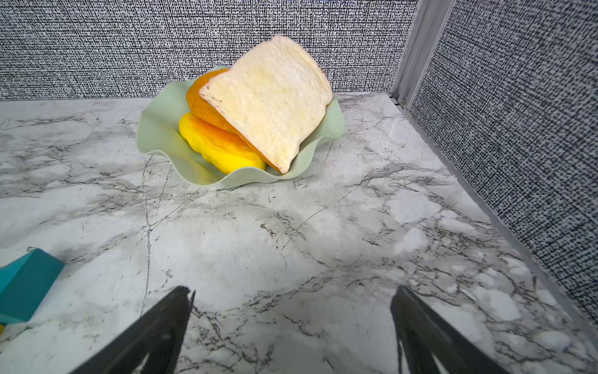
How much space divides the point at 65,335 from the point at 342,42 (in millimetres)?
443

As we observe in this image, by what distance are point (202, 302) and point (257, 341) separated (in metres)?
0.051

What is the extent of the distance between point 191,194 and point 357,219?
0.606 ft

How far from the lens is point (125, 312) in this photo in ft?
0.523

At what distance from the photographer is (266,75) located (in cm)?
20.6

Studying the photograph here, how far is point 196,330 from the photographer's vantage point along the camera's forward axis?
5.97 inches

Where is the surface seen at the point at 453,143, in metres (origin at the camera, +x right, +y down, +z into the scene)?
(0.258, -0.057, 0.333)

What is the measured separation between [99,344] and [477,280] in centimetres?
29.3

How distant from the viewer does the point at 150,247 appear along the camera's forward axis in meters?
0.195

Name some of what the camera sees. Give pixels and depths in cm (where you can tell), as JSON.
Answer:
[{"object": "pale green bowl", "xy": [154, 130], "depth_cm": 21.9}, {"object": "teal triangle", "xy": [25, 284]}, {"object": "bread slice", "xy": [271, 97], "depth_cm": 20.6}]

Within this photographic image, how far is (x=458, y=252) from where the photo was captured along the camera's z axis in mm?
191

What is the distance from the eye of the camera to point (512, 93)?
0.830ft

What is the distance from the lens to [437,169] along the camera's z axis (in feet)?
0.868

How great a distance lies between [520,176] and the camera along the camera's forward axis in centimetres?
24.5

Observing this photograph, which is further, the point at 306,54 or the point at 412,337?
the point at 306,54

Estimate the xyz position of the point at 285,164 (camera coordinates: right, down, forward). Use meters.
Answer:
(-0.007, -0.017, 0.205)

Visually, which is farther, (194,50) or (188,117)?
(194,50)

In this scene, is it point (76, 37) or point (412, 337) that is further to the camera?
point (76, 37)
